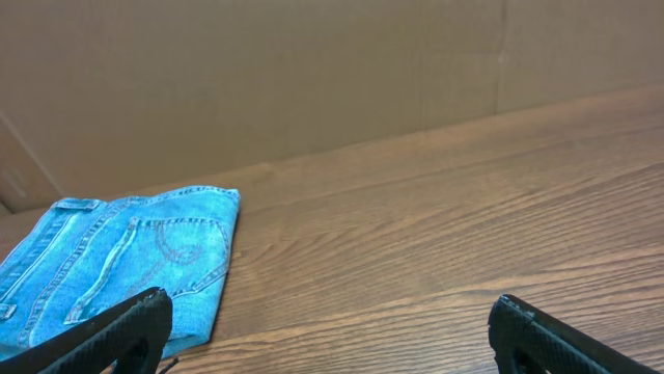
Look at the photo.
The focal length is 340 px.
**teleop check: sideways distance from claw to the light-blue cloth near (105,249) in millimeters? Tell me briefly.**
About 250 mm left.

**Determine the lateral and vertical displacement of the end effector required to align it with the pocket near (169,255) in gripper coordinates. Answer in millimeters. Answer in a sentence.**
You'd move 173 mm left and 149 mm down.

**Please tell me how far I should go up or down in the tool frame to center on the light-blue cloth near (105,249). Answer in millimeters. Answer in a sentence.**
Move the gripper 151 mm down.

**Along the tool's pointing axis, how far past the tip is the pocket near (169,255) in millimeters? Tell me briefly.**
Approx. 217 mm.

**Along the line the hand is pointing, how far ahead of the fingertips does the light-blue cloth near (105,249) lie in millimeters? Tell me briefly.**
Roughly 229 mm ahead of the tips.

